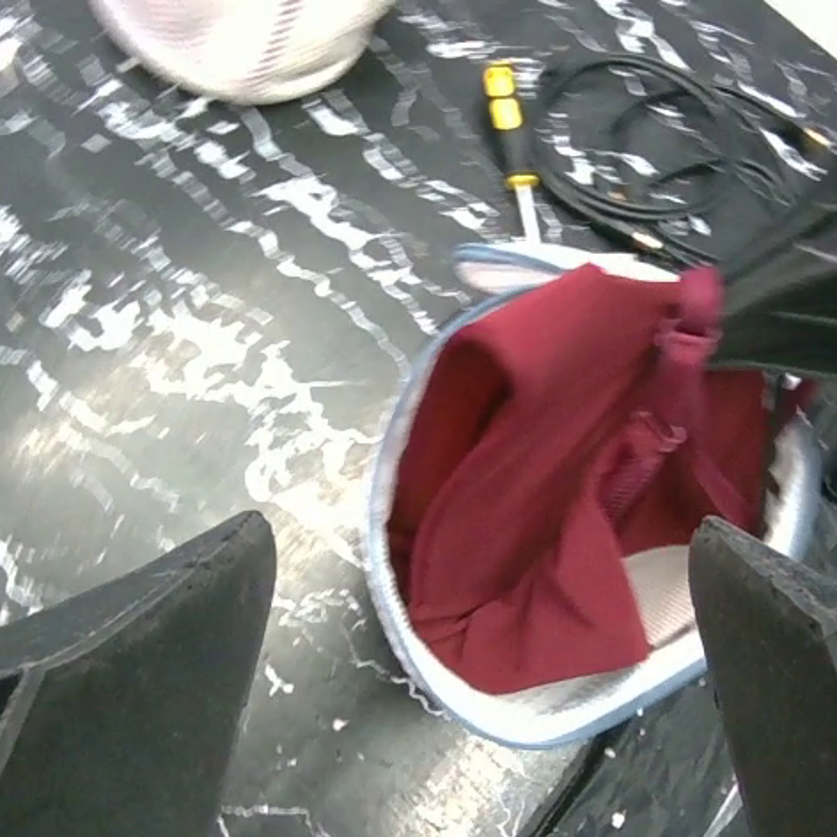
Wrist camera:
<question>To protect a centred gripper from the bag near (586, 442), on which side should a bumper pad go, left or right?</question>
<answer>right</answer>
<question>Panning which way, left or right, would carry the bag near (586, 442) out of view before it ever reaches the centre?</question>
<answer>left</answer>
